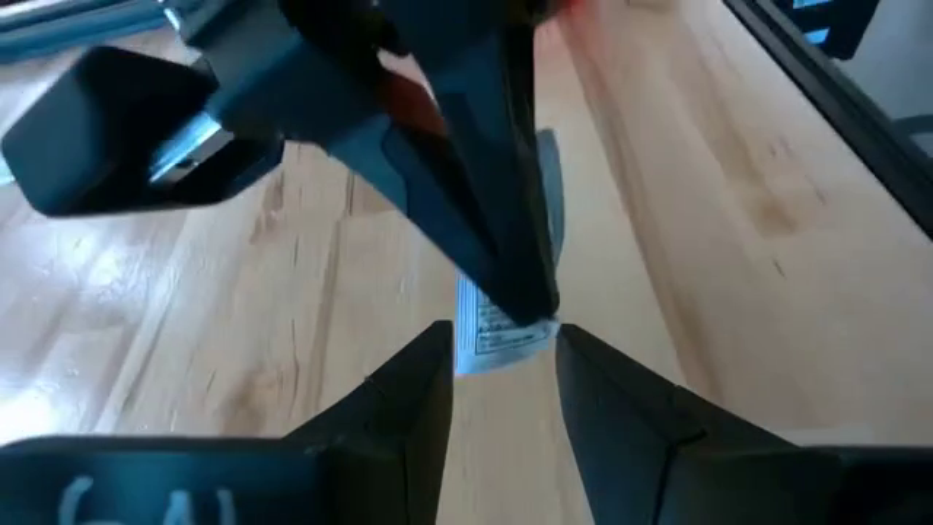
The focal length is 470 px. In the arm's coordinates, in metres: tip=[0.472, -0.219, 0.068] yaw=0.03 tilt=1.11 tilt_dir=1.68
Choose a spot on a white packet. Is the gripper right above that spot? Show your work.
White packet: at (493, 344)
Spot straight below the gripper: (516, 362)
Error right in the picture ~ -0.005 m
Error up in the picture ~ 0.004 m
Picture right, in the arm's axes = (cos(yaw), sin(yaw)) = (cos(0.03), sin(0.03)) = (1.000, 0.030)
Picture up, in the arm's axes = (-sin(yaw), cos(yaw)) = (-0.030, 1.000)
Move = error right * picture right + error up * picture up = -0.005 * (1.000, 0.030) + 0.004 * (-0.030, 1.000) = (-0.005, 0.004) m
Target = tip + move = (0.472, -0.219) + (-0.005, 0.004) = (0.467, -0.215) m
Length of the move = sqrt((-0.005)**2 + 0.004**2) = 0.006 m
Lined up (within 0.02 m)? 0.006 < 0.02, so yes
